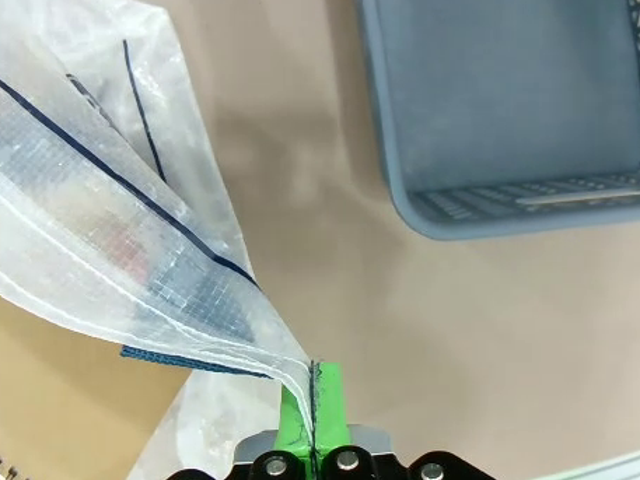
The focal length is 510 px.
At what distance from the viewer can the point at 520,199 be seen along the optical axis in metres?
0.266

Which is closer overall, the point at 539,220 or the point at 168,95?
the point at 539,220

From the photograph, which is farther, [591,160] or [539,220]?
[591,160]

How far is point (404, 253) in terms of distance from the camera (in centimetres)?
34.2

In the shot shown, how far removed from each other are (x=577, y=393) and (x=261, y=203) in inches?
11.27

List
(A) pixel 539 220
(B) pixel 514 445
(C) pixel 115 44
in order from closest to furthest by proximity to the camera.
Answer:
(A) pixel 539 220 → (C) pixel 115 44 → (B) pixel 514 445

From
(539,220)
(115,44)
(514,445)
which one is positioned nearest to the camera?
(539,220)

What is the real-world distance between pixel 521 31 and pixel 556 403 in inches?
11.23

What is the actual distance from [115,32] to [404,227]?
236 millimetres

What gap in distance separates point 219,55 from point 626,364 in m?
0.393

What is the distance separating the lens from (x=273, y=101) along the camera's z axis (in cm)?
33.1

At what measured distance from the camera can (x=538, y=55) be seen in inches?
12.72

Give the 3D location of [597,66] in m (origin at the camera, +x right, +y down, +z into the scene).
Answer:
(0.203, -0.133, 0.322)

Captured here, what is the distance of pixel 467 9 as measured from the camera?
0.321m

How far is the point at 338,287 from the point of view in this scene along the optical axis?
345 mm

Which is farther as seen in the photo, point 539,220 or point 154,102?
point 154,102

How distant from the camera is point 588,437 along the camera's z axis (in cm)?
36.3

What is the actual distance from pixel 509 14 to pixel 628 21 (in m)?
0.103

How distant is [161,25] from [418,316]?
0.871 ft

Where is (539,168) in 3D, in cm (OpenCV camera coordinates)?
(15.4, -5.3, 33.4)

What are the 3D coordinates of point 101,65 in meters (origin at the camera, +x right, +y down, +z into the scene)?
(-0.144, -0.118, 0.303)

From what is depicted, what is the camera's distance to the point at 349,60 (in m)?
0.327

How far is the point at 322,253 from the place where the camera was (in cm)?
34.2
